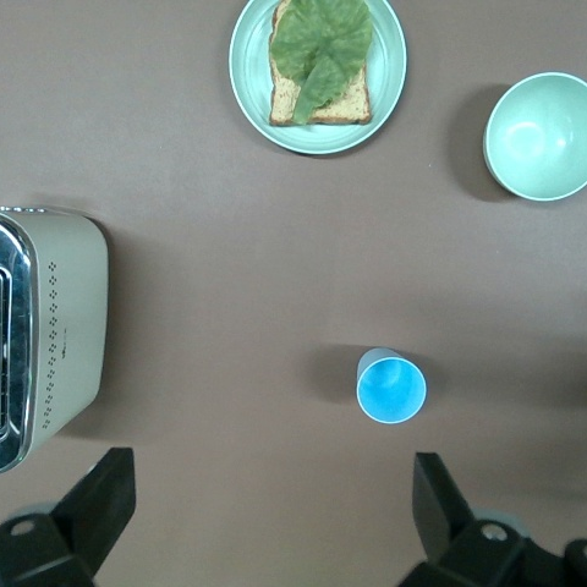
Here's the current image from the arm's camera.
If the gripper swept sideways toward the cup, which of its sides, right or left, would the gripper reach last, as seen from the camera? right
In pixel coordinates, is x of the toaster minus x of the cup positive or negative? negative
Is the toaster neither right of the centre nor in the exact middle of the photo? yes
